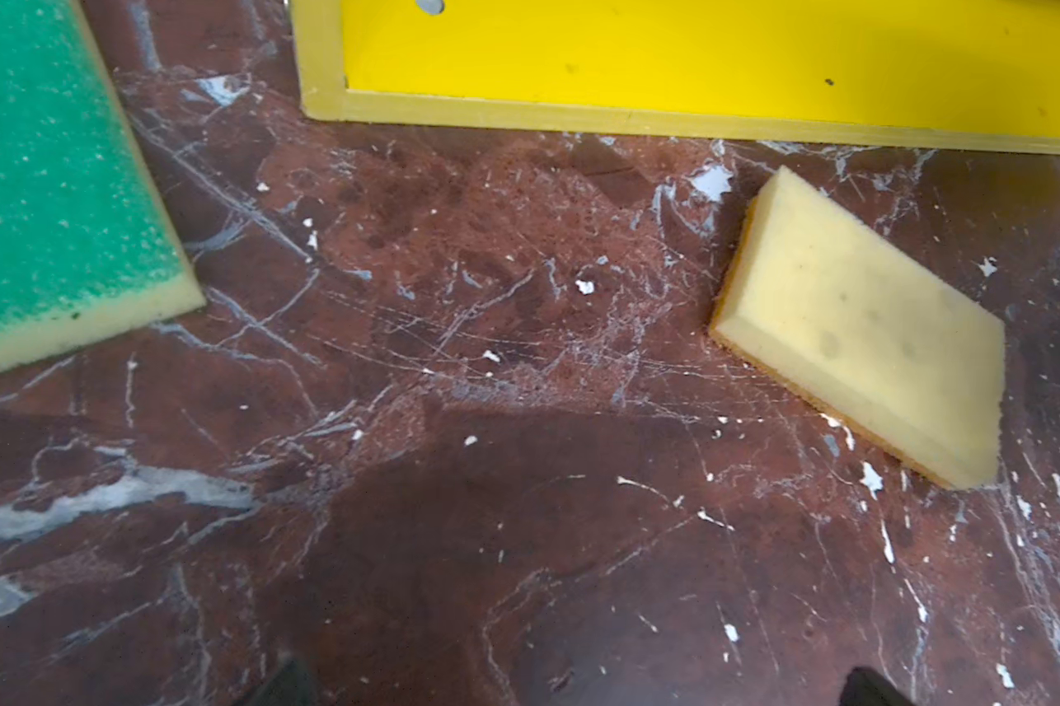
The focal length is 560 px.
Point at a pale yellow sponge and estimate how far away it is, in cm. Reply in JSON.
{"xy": [834, 311], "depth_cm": 19.9}
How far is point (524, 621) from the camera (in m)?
0.15
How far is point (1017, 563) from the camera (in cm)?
22.3
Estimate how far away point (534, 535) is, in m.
0.16
